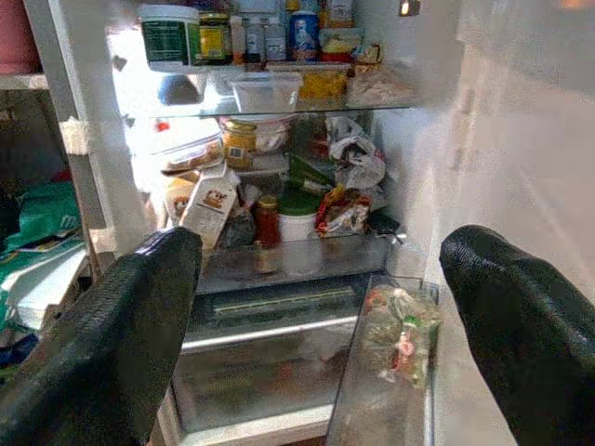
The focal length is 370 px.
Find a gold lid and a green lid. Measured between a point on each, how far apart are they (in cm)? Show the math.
Gold lid: at (267, 202), depth ≈ 69.3 cm
Green lid: at (296, 203), depth ≈ 71.6 cm
Offset in the image plane ≈ 5.3 cm
Depth offset = 71.6 - 69.3 = 2.3 cm
Straight-line distance = √(offset in the image plane² + depth offset²) = √(5.3² + 2.3²) = 5.8 cm
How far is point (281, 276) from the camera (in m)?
0.751
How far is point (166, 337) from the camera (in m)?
0.077
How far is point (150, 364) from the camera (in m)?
0.069
